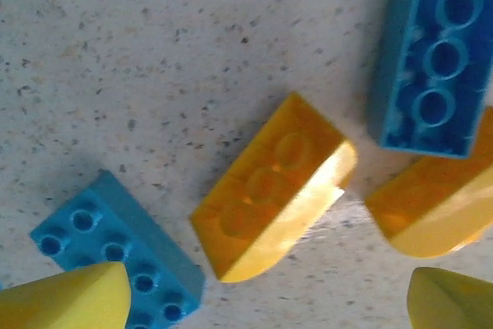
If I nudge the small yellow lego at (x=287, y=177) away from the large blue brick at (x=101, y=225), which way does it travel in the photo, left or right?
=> right
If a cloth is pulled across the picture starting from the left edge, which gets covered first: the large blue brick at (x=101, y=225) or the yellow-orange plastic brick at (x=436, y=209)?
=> the large blue brick
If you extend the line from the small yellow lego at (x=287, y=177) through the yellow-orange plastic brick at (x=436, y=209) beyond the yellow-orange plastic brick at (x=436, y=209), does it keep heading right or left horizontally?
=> right
